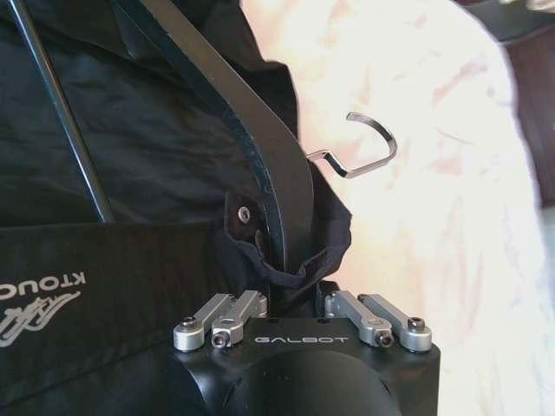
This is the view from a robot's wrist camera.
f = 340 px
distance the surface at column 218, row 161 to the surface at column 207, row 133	0.024 m.
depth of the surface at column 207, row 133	0.264 m.
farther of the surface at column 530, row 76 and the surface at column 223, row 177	The surface at column 530, row 76.
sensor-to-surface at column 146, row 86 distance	0.243 m.
